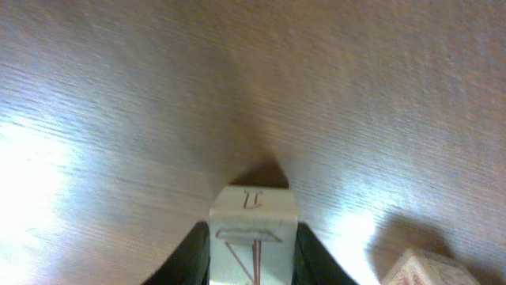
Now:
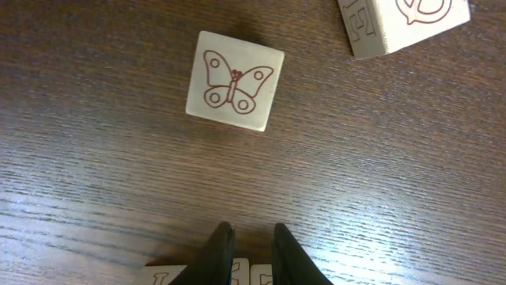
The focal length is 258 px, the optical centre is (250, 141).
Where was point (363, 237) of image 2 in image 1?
out of view
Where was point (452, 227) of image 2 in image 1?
out of view
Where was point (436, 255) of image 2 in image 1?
out of view
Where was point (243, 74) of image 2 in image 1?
out of view
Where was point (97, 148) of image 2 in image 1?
[384, 156]
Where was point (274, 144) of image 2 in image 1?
out of view
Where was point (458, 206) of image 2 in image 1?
out of view
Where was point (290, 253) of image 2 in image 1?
on the gripper
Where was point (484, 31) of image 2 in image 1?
out of view
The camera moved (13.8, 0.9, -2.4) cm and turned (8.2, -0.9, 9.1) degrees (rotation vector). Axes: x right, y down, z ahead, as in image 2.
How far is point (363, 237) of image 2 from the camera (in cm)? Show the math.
In image 1: out of view, so can't triangulate
Depth ≈ 14.2 cm
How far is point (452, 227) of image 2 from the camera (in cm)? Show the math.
In image 1: out of view, so can't triangulate
Depth ≈ 14.0 cm
